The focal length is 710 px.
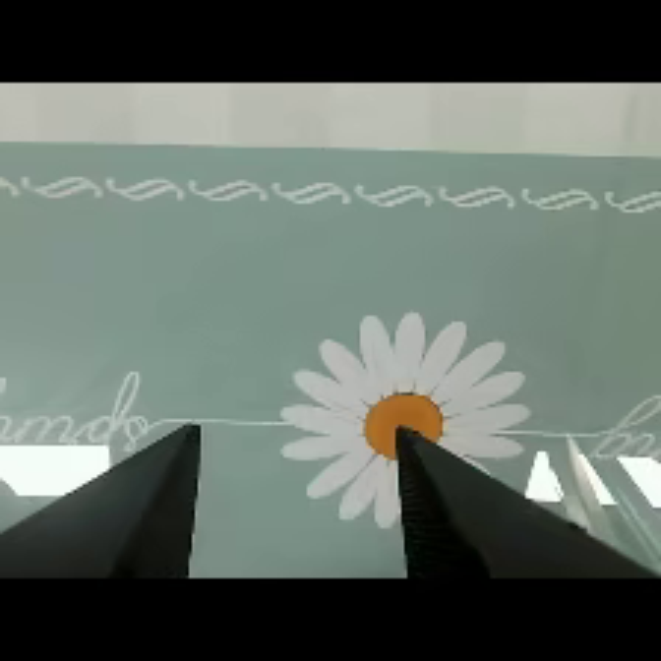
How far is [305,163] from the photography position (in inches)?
11.58

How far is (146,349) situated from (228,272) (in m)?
0.055

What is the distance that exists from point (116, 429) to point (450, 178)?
0.196 meters

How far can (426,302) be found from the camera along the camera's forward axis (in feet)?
1.044

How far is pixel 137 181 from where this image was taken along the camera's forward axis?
29.9cm

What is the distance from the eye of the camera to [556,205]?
300mm

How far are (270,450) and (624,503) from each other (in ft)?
0.601

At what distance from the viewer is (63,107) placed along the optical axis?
0.287 metres

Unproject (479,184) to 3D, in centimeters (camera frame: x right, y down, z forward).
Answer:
(7.2, -6.6, 29.7)

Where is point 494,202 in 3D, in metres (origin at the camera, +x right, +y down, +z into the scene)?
(0.079, -0.059, 0.300)

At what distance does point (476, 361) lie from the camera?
33.0cm

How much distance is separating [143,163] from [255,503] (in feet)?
0.578

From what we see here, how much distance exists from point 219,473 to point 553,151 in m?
0.215

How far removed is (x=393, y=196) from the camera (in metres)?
0.299

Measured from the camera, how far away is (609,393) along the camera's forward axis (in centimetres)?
33.7

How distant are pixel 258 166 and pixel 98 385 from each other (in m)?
0.129

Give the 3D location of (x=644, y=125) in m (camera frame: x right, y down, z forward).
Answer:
(0.136, -0.088, 0.286)

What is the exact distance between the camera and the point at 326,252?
1.015ft
